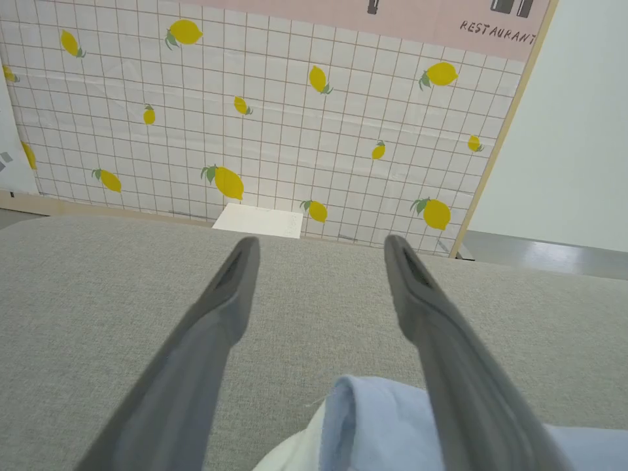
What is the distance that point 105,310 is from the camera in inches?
10.05

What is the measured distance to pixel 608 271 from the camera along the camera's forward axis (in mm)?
1193

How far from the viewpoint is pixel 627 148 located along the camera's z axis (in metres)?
0.957

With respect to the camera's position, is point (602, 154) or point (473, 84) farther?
point (602, 154)

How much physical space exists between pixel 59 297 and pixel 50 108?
0.792 m

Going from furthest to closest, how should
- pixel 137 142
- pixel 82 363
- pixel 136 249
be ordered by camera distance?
1. pixel 137 142
2. pixel 136 249
3. pixel 82 363

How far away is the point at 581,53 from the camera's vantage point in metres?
0.828

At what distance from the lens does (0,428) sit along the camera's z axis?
172 mm

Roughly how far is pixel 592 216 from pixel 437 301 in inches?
54.24

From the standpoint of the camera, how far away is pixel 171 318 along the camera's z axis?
25.5cm

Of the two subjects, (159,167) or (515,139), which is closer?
(159,167)

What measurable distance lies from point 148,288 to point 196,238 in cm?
9.9

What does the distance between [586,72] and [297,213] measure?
90.5cm

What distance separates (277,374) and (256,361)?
0.059ft

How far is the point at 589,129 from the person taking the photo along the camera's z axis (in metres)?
0.932

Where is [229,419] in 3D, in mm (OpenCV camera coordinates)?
(-52, 112, 195)

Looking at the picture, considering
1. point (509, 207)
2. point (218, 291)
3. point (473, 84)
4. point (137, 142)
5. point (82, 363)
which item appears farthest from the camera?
point (509, 207)

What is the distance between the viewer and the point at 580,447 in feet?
0.658

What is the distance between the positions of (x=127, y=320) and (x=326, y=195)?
2.239 ft

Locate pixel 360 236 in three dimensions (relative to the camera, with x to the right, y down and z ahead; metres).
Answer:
(0.137, 0.001, 0.943)

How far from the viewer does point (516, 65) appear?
0.701 metres

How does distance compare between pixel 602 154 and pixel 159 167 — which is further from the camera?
pixel 602 154

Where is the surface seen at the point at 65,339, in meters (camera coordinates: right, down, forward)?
(-0.183, 0.076, 0.227)
